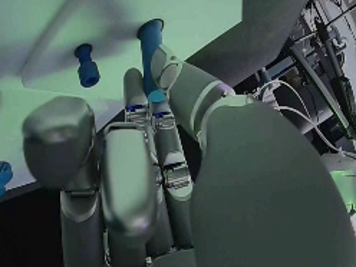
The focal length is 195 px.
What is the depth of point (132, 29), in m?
0.122
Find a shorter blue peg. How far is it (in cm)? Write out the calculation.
Position in the image: (86, 65)
Edge pixels: (83, 45), (91, 86)
Span in the image = sqrt((91 - 83)^2 + (86 - 45)^2) = 42 px
Real span: about 2.2 cm
Depth = focal length * real span / span in the image = 195 * 2.2 / 42 = 10.2 cm
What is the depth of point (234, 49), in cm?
30.4
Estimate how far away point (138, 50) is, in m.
0.149
